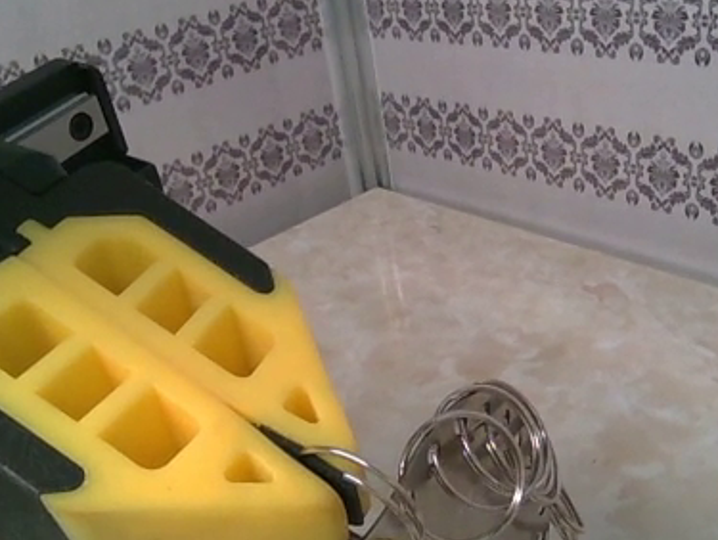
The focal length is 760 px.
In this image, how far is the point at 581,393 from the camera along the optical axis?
0.522 metres

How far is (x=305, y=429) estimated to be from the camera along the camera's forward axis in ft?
0.369

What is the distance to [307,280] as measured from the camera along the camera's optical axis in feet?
2.441

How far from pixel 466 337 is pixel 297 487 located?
0.512 metres

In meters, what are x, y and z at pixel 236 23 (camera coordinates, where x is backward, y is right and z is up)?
(-0.810, -0.127, 0.258)

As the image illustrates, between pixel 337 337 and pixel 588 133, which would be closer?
pixel 337 337

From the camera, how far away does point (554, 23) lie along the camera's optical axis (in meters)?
0.681

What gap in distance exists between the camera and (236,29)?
812 mm

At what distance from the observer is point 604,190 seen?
0.710 m

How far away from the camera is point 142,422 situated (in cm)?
11.1

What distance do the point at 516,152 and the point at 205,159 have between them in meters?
0.332

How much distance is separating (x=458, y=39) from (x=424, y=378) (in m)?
0.385

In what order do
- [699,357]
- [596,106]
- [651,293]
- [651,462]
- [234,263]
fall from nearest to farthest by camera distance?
[234,263], [651,462], [699,357], [651,293], [596,106]

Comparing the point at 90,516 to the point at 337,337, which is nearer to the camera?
the point at 90,516

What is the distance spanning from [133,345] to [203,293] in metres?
0.016

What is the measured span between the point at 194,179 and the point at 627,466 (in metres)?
0.554

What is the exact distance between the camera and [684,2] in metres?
0.580

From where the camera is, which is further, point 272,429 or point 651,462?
point 651,462

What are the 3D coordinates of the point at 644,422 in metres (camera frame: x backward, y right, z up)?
(-0.483, 0.189, -0.101)

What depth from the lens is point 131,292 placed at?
0.400ft

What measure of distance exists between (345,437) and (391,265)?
0.631 meters

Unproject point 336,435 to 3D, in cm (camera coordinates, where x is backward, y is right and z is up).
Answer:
(-11.3, -0.3, -2.5)

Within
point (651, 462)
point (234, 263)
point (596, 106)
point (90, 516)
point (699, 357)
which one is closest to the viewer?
point (90, 516)
